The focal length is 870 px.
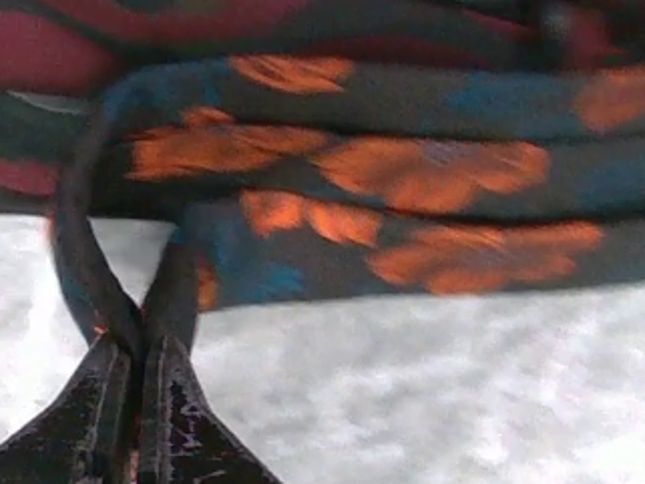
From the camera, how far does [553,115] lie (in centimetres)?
17.9

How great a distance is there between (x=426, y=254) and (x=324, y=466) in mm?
76

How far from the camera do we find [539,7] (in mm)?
174

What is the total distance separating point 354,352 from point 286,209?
0.055 metres

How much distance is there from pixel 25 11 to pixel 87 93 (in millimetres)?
21

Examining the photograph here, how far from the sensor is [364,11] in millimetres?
161

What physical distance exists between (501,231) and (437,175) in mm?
24

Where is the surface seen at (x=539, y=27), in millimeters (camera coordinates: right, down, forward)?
(41, -41, 175)

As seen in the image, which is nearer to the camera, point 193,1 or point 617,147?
point 193,1

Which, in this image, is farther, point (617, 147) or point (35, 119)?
point (617, 147)

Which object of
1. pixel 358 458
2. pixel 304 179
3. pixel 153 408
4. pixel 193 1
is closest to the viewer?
pixel 153 408

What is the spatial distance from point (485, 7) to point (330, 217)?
5.0 centimetres

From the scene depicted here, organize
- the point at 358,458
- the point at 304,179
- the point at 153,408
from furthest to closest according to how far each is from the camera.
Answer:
1. the point at 358,458
2. the point at 304,179
3. the point at 153,408

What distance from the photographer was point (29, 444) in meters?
0.090

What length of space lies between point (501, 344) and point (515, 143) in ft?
0.223

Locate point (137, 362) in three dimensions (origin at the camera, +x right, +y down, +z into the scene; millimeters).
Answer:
(-27, 18, 124)

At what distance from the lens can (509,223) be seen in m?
0.195

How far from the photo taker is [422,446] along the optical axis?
241mm

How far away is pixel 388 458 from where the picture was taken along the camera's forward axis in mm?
240

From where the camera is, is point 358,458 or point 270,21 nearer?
point 270,21

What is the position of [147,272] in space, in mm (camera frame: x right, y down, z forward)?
(-39, 7, 189)

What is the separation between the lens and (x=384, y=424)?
234 mm

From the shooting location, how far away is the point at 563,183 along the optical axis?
18.8cm
